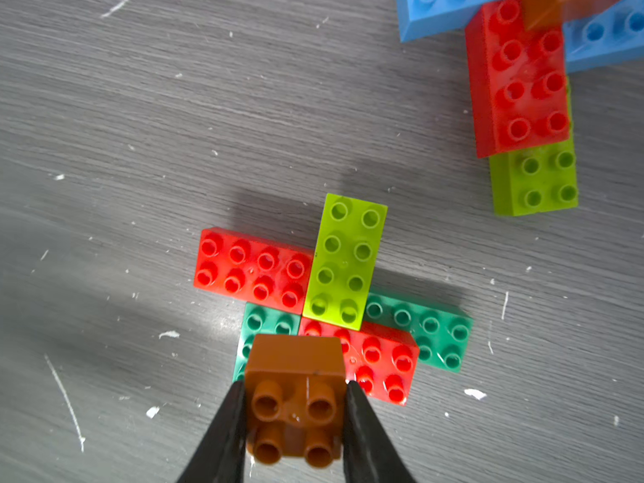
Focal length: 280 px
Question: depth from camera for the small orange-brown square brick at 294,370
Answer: ~3.3 inches

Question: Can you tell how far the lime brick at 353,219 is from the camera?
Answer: ~5.8 inches

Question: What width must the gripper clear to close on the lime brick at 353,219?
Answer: ~1.2 inches

